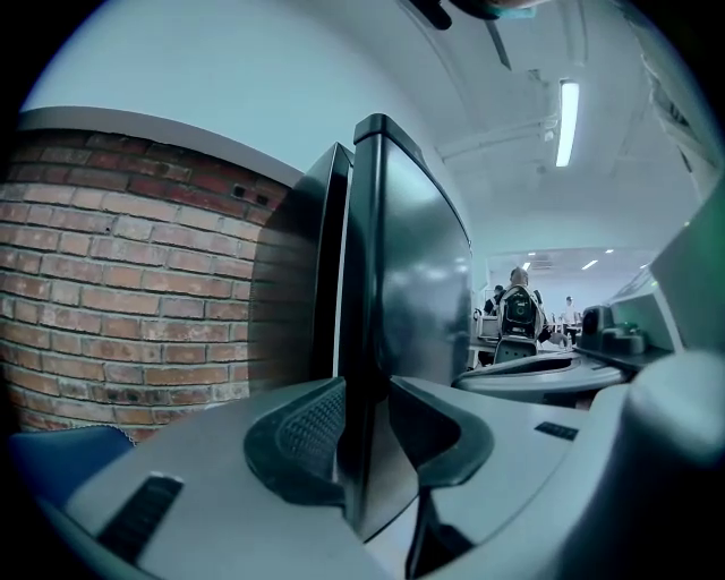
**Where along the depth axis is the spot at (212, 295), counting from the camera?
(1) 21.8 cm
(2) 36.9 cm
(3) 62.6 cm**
(2) 36.9 cm

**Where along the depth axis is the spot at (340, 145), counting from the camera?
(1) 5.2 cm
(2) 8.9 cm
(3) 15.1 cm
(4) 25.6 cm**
(3) 15.1 cm

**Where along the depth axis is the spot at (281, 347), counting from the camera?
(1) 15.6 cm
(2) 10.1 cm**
(1) 15.6 cm

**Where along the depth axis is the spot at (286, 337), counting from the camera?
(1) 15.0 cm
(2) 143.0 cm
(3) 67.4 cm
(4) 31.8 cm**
(1) 15.0 cm

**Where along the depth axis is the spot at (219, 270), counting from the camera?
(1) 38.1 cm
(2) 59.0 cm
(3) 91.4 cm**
(1) 38.1 cm

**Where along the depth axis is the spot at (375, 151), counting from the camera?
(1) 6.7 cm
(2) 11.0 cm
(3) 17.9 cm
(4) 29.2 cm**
(2) 11.0 cm

